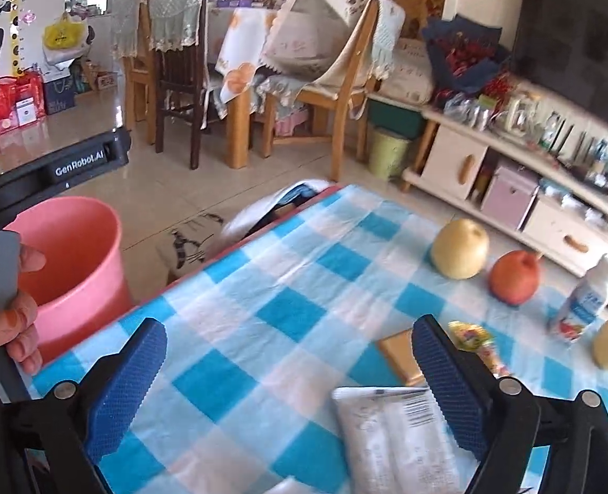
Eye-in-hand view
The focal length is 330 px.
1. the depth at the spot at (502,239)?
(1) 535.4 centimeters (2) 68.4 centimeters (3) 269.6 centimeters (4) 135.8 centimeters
4
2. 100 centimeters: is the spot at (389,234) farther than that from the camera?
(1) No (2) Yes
1
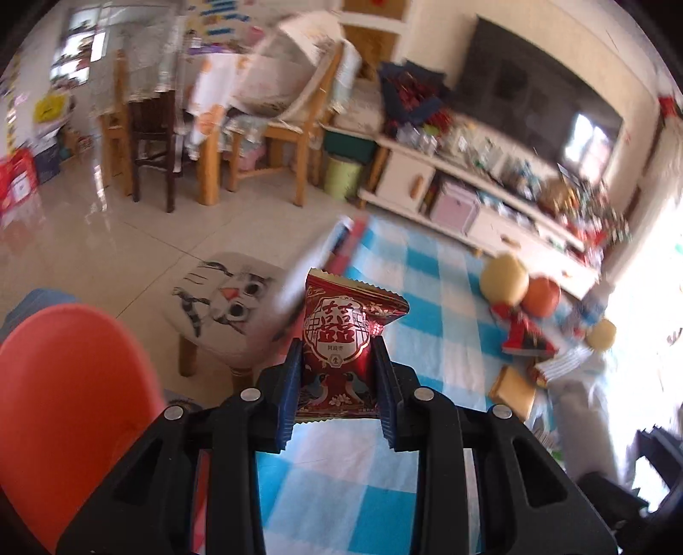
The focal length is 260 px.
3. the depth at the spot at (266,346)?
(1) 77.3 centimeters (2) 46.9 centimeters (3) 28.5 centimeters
3
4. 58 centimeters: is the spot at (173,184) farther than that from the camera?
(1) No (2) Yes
2
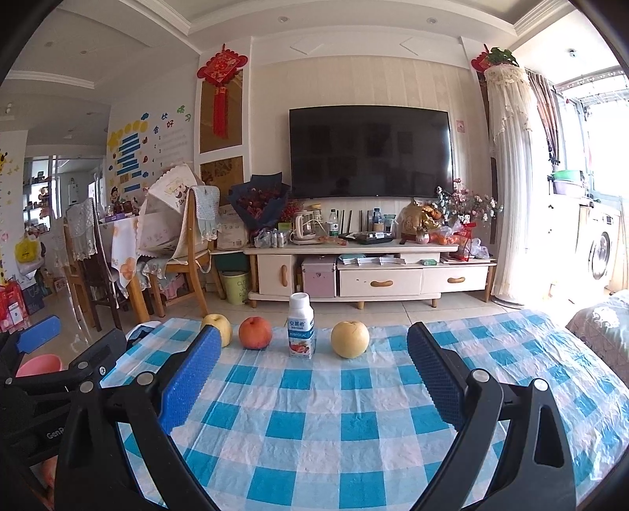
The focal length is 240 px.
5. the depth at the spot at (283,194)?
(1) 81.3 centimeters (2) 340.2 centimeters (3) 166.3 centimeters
3
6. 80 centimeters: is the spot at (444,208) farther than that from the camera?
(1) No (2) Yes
2
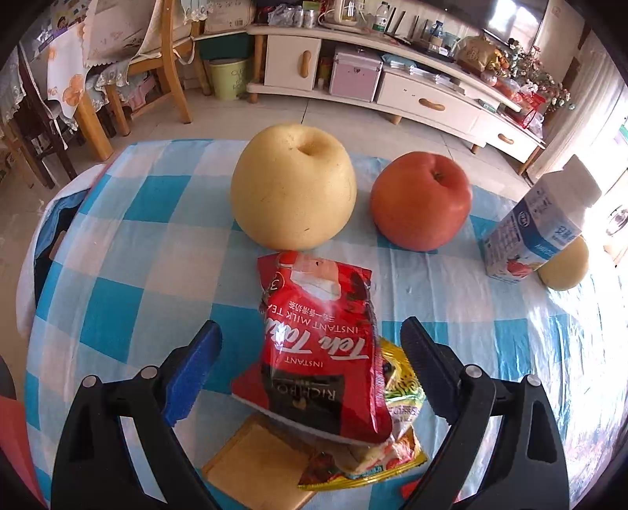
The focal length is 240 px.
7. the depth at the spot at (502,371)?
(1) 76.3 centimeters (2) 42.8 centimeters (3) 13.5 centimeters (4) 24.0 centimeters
3
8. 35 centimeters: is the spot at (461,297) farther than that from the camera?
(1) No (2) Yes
1
